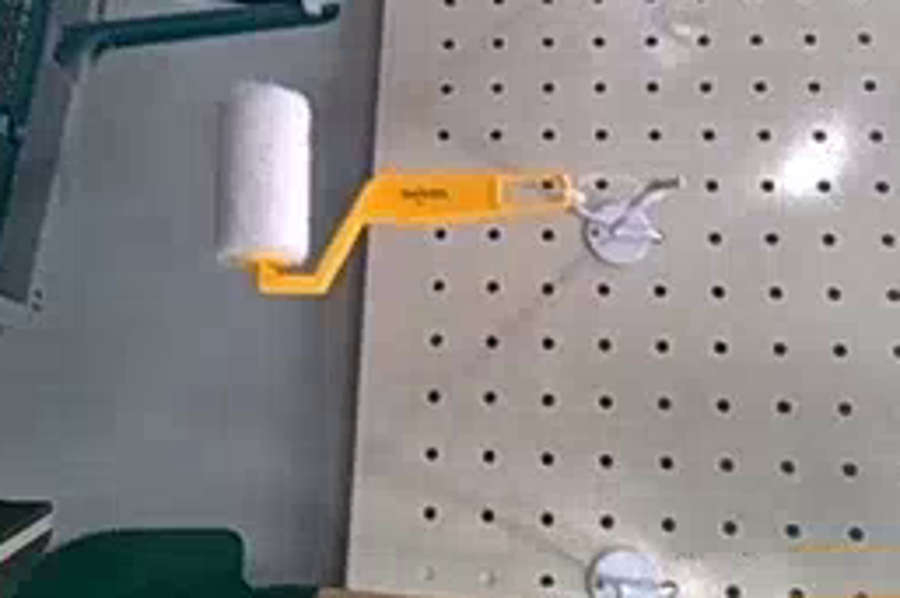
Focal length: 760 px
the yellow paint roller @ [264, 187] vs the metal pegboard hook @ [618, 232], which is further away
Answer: The metal pegboard hook
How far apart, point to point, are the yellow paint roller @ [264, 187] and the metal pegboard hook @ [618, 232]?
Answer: 189 mm
